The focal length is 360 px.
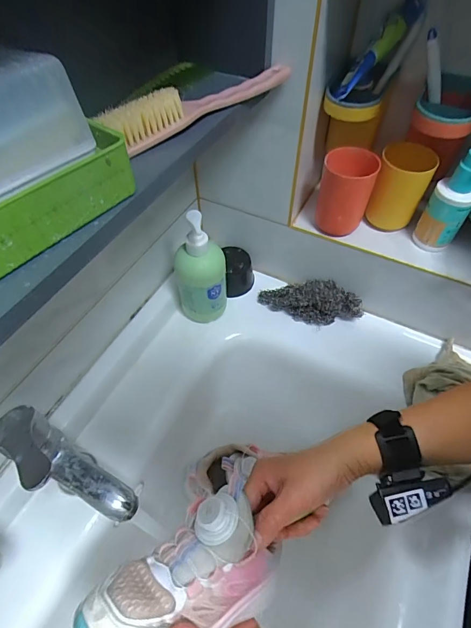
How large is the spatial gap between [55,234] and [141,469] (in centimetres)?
35.6

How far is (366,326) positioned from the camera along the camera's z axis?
1.849 feet

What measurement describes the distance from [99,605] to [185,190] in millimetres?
492

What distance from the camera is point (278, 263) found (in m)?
0.61

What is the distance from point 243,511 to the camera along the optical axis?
32.8cm

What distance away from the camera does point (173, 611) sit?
0.29m

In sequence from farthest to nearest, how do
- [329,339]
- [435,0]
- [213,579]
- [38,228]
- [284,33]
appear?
1. [329,339]
2. [284,33]
3. [435,0]
4. [213,579]
5. [38,228]

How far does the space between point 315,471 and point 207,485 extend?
21.8 cm

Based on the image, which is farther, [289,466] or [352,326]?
[352,326]

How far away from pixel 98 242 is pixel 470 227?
45.7 cm

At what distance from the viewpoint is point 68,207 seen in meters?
0.24

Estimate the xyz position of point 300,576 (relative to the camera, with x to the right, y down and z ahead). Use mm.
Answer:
(88, 351, 488)

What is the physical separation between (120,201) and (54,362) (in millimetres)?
266

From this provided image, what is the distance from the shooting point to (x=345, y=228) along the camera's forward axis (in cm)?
50.6

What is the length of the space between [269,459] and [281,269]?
1.123ft

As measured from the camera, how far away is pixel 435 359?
0.54 m

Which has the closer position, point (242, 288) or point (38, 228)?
point (38, 228)

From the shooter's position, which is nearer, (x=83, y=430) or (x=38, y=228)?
(x=38, y=228)

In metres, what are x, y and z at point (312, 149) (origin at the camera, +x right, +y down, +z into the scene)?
(0.108, -0.232, 0.513)

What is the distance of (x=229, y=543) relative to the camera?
1.044 ft

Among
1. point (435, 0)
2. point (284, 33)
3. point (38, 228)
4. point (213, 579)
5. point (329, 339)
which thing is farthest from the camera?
point (329, 339)

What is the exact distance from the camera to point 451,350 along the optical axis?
537 mm

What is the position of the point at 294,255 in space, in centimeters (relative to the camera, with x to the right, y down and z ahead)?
(9.7, -9.5, 59.6)
